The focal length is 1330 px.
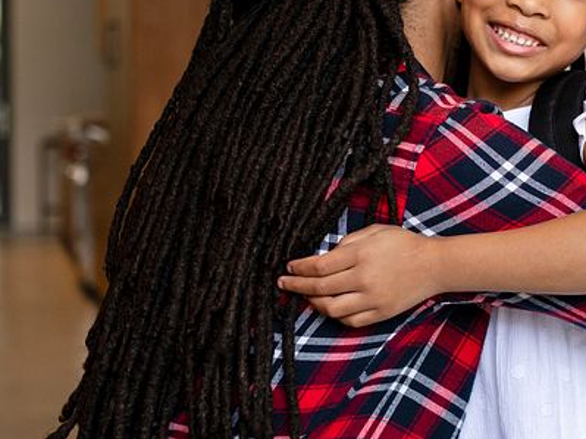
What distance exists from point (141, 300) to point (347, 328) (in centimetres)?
16

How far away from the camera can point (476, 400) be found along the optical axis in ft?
3.72

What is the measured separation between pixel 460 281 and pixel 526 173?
10 cm

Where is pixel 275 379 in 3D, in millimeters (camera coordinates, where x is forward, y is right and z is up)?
(1034, -13, -123)

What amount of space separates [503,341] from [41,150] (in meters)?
9.46

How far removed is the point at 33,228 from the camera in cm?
1038

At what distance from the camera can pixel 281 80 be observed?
1.04 meters

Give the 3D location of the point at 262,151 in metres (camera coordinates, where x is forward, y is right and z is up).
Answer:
(1.02, -0.02, 0.05)

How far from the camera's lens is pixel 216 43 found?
1.13m

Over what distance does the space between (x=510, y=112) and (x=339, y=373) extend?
0.31 m

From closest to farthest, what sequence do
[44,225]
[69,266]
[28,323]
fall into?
[28,323], [69,266], [44,225]

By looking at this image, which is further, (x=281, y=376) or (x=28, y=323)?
(x=28, y=323)

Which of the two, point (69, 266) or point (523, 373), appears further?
point (69, 266)

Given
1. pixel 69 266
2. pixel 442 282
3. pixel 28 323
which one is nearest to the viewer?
pixel 442 282

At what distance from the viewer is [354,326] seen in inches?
39.8

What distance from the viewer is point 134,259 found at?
3.52 feet

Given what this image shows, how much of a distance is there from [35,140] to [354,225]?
962cm

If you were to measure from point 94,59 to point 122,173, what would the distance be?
4717 millimetres

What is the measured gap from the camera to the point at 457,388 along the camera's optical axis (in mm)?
1078

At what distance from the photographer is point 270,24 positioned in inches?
42.4

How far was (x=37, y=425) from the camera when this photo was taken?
160 inches

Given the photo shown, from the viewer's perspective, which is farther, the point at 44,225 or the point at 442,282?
the point at 44,225

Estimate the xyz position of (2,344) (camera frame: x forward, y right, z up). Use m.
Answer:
(5.36, -1.12, -0.48)
